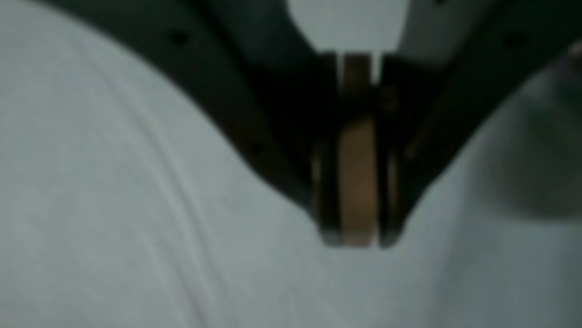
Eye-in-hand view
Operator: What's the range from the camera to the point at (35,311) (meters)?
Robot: Approximately 0.210 meters.
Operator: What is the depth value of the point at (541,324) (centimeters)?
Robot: Approximately 15.7 centimeters.
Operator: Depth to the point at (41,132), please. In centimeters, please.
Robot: Approximately 20.0 centimeters.
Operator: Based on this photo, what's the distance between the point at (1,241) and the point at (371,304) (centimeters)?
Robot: Approximately 15.5 centimeters.
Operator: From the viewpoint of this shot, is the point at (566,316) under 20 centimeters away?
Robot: Yes.
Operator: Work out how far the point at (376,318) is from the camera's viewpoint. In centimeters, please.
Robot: Approximately 17.2 centimeters.
